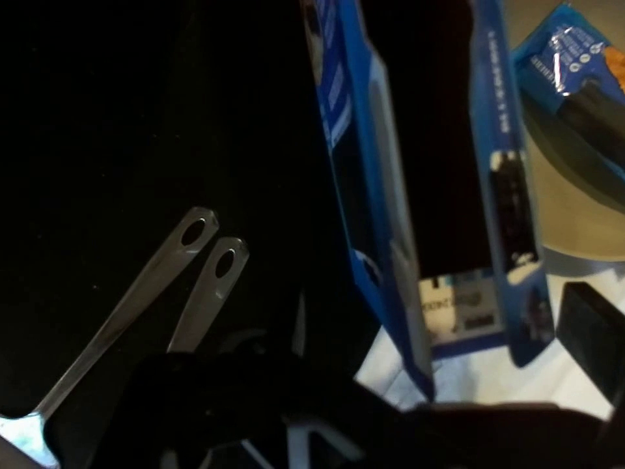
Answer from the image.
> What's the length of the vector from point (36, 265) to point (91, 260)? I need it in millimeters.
30 mm.
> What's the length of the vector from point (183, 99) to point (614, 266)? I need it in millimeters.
261 mm.
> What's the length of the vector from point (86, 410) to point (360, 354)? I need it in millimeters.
158 mm.
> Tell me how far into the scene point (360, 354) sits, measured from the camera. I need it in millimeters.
274 mm.
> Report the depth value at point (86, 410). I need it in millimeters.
279 mm.
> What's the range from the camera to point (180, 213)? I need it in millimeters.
270 mm.
